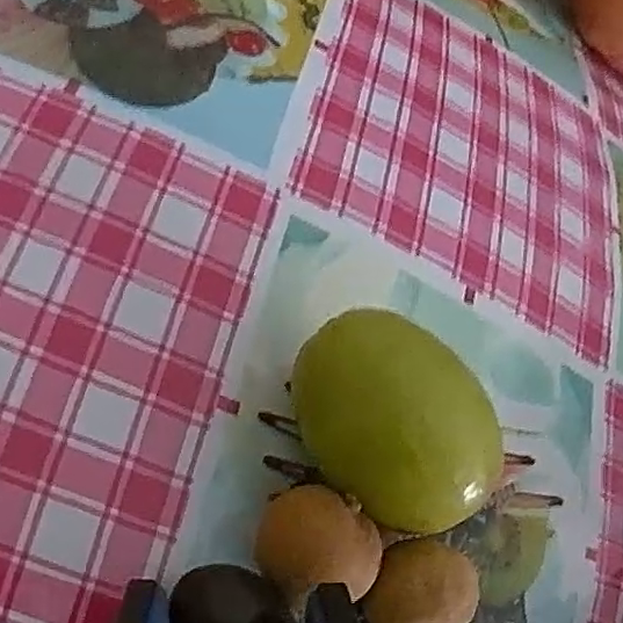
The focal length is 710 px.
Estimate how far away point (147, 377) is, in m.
0.154
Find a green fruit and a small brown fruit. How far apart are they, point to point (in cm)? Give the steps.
Green fruit: pixel (399, 427), depth ≈ 13.6 cm
Small brown fruit: pixel (425, 594), depth ≈ 14.2 cm
Difference in the image plane ≈ 3.6 cm
Depth difference = 14.2 − 13.6 = 0.6 cm
Straight-line distance = √(difference in the image plane² + depth difference²) = √(3.6² + 0.6²) = 3.6 cm
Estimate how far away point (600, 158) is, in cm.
24.6
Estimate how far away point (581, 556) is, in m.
0.186
